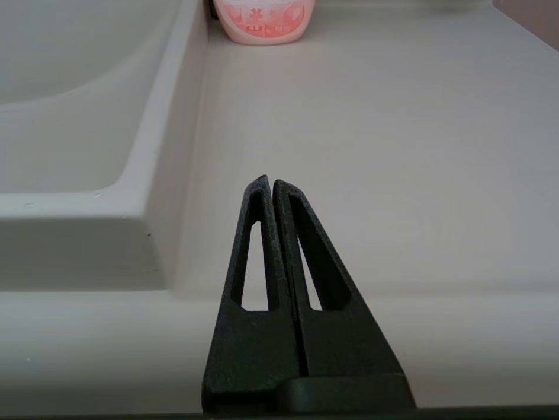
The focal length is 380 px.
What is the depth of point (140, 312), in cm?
18.7
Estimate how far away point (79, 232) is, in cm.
16.9
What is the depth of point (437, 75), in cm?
35.3
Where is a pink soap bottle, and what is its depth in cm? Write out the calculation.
Pixel: (264, 18)
Opposite edges: (219, 18), (309, 18)
Span in pixels = 309 - 219 = 90 px
Real span ≈ 9.2 cm
Distance from the camera = focal length * real span / span in pixels = 380 * 9.2 / 90 = 38.8 cm
